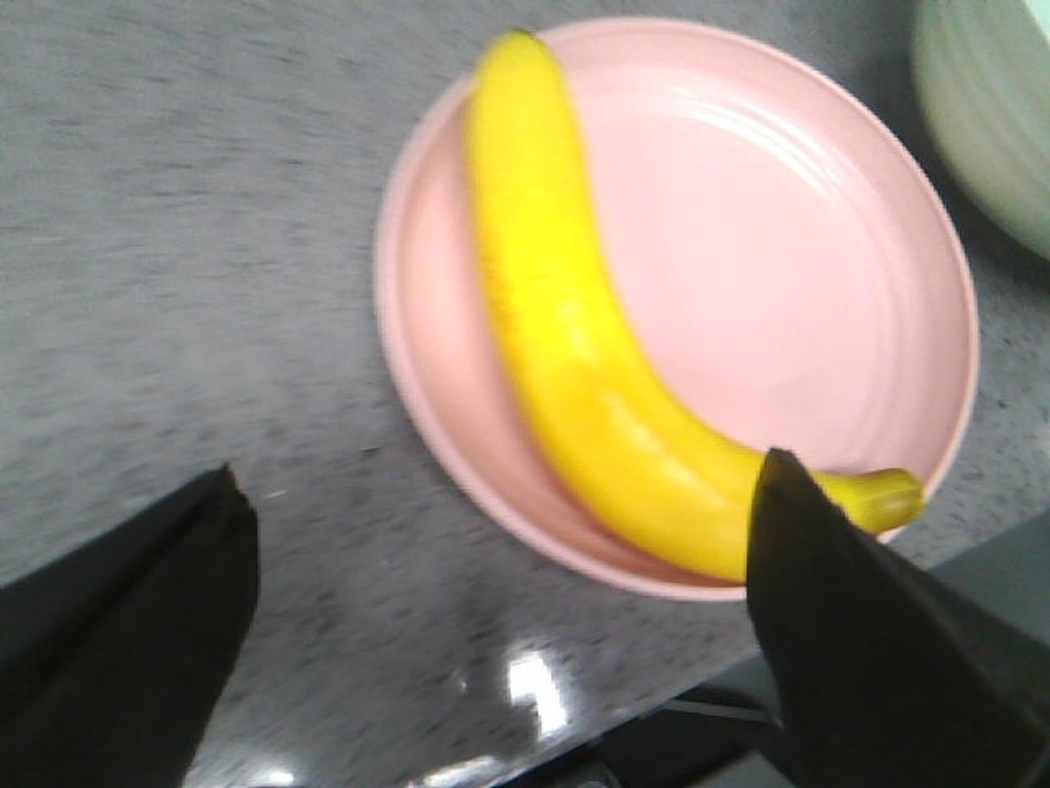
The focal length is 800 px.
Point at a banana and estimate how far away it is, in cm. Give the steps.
Pixel: (566, 330)
Opposite edges: (469, 104), (716, 577)
Size in the image = √((716 - 469)² + (577 - 104)²) = 534 px
True size ≈ 15.6 cm
Depth = focal length · true size / size in the image = 800 · 15.6 / 534 = 23.4 cm
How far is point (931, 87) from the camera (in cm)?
28.0
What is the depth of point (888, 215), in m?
0.287
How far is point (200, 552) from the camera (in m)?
0.091
